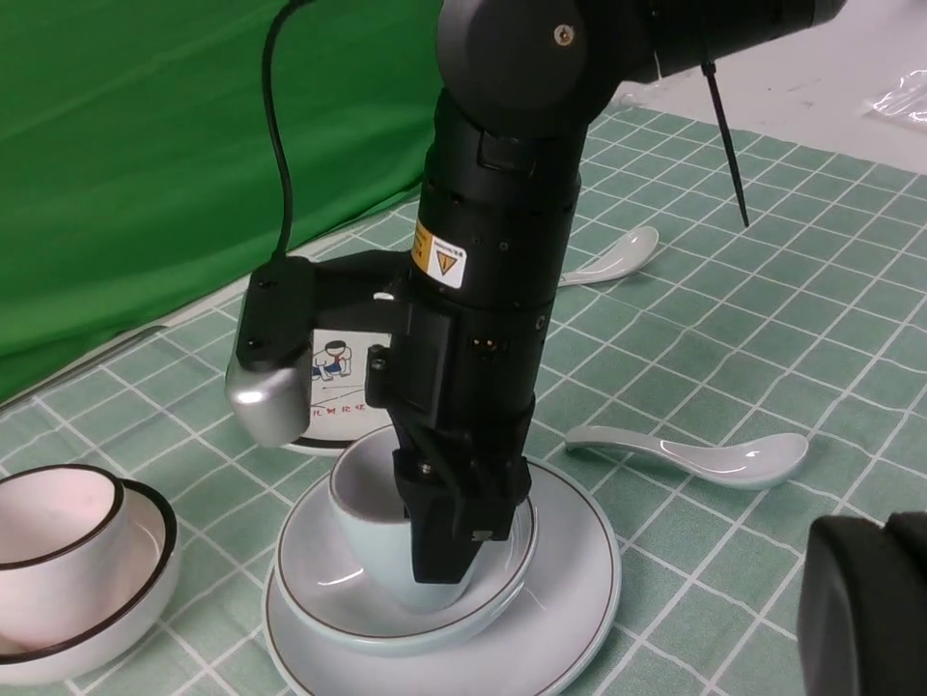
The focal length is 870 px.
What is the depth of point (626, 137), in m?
0.926
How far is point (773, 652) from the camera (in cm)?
42.2
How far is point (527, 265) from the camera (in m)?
0.323
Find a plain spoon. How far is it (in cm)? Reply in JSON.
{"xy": [632, 249], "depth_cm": 69.9}
